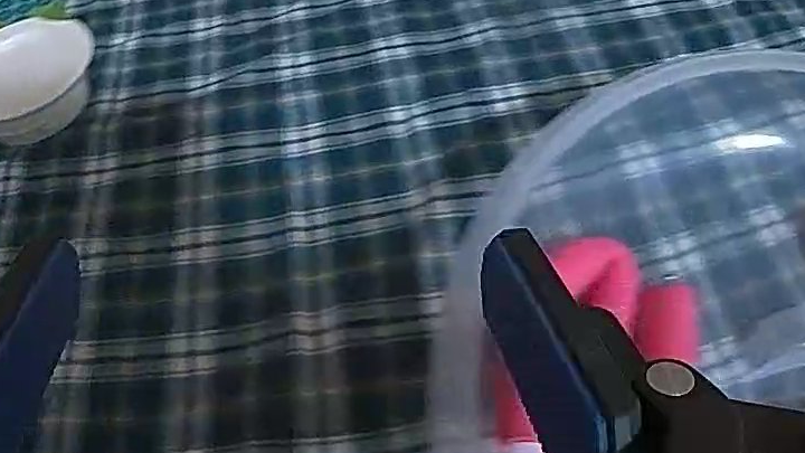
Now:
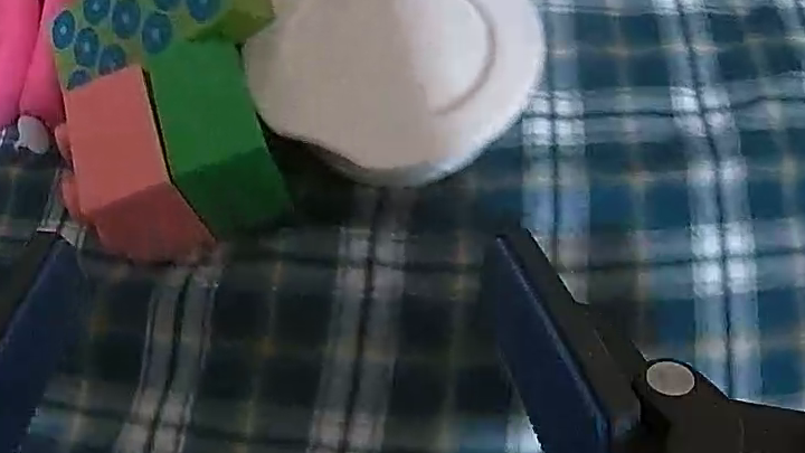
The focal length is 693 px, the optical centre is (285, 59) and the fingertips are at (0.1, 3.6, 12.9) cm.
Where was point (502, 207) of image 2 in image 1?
[74, 143]
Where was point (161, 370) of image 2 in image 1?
out of view
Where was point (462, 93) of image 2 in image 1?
[47, 86]
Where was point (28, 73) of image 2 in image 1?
out of view
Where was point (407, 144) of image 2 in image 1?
[10, 110]
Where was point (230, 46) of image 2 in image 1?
out of view
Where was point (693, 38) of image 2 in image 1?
[210, 50]
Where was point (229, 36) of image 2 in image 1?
out of view
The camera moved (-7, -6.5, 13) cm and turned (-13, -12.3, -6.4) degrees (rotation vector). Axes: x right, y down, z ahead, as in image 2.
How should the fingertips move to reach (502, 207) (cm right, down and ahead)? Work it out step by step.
In image 1: (74, 143)
Lens distortion: too large to triangulate
Estimated depth ~ 14.2 cm
Right of the camera ~ 4.7 cm
Down from the camera ~ 3.2 cm
From the fingertips = (right, down, depth) - fingertips = (4.7, 3.2, 14.2) - (0.1, 3.6, 12.9) = (4.6, -0.4, 1.3) cm
Between the fingers? maybe
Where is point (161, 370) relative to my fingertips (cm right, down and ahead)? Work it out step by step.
In image 1: out of view, so can't triangulate
Estimated depth ~ 13.5 cm
Right of the camera ~ -2.6 cm
Down from the camera ~ 6.6 cm
From the fingertips = (right, down, depth) - fingertips = (-2.6, 6.6, 13.5) - (0.1, 3.6, 12.9) = (-2.7, 3.0, 0.6) cm
Between the fingers? no
